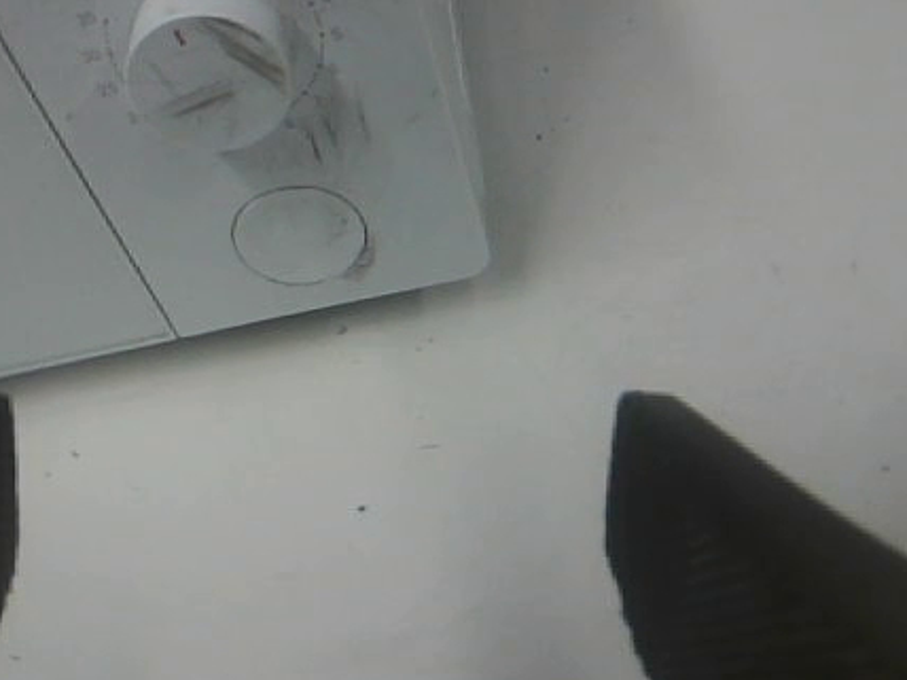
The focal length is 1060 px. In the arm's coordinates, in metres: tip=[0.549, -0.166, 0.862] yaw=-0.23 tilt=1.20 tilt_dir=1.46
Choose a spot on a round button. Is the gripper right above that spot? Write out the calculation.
Round button: at (299, 234)
Where the gripper would land: below the image
Offset right in the image: about -0.027 m
Offset up in the image: about 0.128 m
Image right, in the arm's axes = (cos(yaw), sin(yaw)) = (cos(-0.23), sin(-0.23)) = (0.974, -0.228)
Image up, in the arm's axes = (-sin(yaw), cos(yaw)) = (0.228, 0.974)
Move = offset right * image right + offset up * image up = -0.027 * (0.974, -0.228) + 0.128 * (0.228, 0.974) = (0.003, 0.131) m
Target = tip + move = (0.549, -0.166) + (0.003, 0.131) = (0.552, -0.035) m
Length of the move = sqrt(0.003^2 + 0.131^2) = 0.131 m
Lined up (within 0.02 m)? 0.131 >= 0.02, so no
